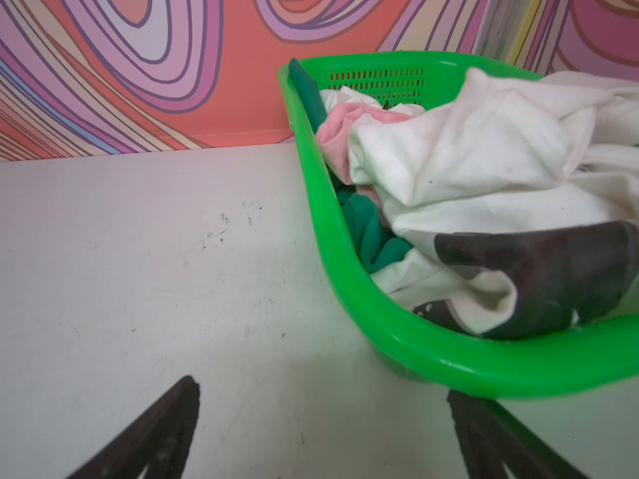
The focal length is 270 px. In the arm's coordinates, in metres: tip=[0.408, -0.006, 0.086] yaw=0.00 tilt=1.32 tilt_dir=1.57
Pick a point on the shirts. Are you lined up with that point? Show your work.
Shirts: pixel (471, 166)
Going straight down, the gripper lands at: (319, 451)
Error right in the picture ≈ 0.074 m
Error up in the picture ≈ 0.080 m
Picture right, in the arm's axes = (cos(yaw), sin(yaw)) = (cos(0.00), sin(0.00)) = (1.000, 0.000)
Picture up, in the arm's axes = (-sin(yaw), cos(yaw)) = (0.000, 1.000)
Move = error right * picture right + error up * picture up = 0.074 * (1.000, 0.000) + 0.080 * (0.000, 1.000) = (0.074, 0.080) m
Goal = tip + move = (0.408, -0.006) + (0.074, 0.080) = (0.482, 0.074) m
Distance to move = sqrt(0.074^2 + 0.080^2) = 0.109 m
Lined up (within 0.02 m)? 0.109 >= 0.02, so no
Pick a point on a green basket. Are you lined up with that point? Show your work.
Green basket: pixel (409, 344)
Going straight down, the gripper lands at: (319, 451)
Error right in the picture ≈ 0.029 m
Error up in the picture ≈ 0.005 m
Picture right, in the arm's axes = (cos(yaw), sin(yaw)) = (cos(0.00), sin(0.00)) = (1.000, 0.000)
Picture up, in the arm's axes = (-sin(yaw), cos(yaw)) = (0.000, 1.000)
Move = error right * picture right + error up * picture up = 0.029 * (1.000, 0.000) + 0.005 * (0.000, 1.000) = (0.029, 0.005) m
Goal = tip + move = (0.408, -0.006) + (0.029, 0.005) = (0.437, -0.001) m
Distance to move = sqrt(0.029^2 + 0.005^2) = 0.029 m
Lined up (within 0.02 m)? 0.029 >= 0.02, so no
